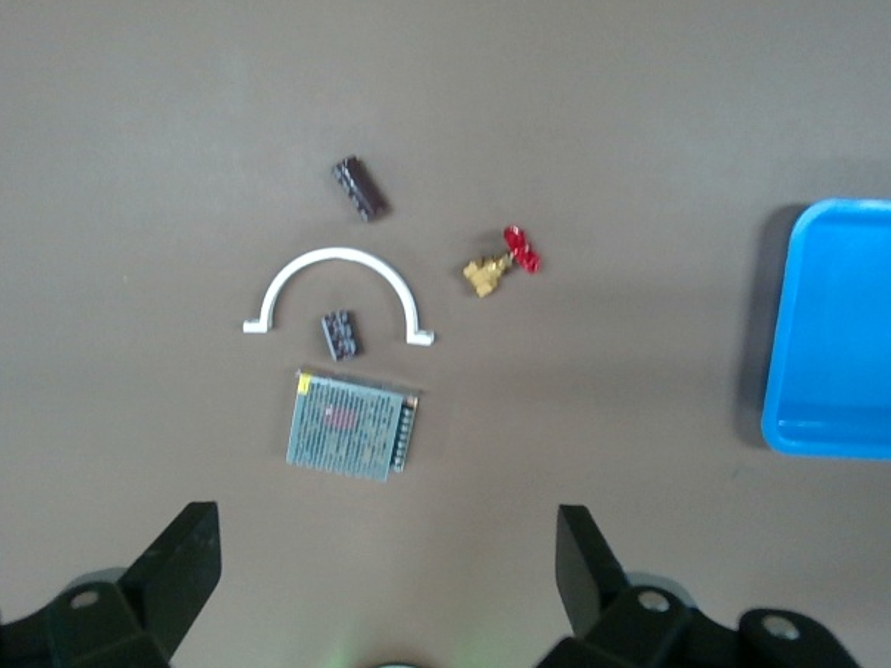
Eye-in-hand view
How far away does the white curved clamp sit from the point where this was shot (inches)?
From where the picture was taken, the white curved clamp is about 23 inches away.
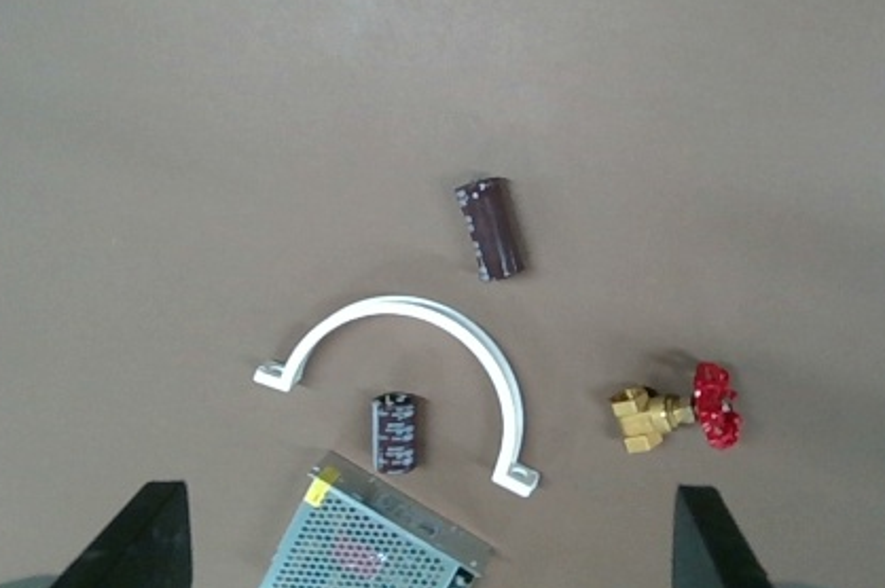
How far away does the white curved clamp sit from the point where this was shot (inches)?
From where the picture was taken, the white curved clamp is about 22 inches away.
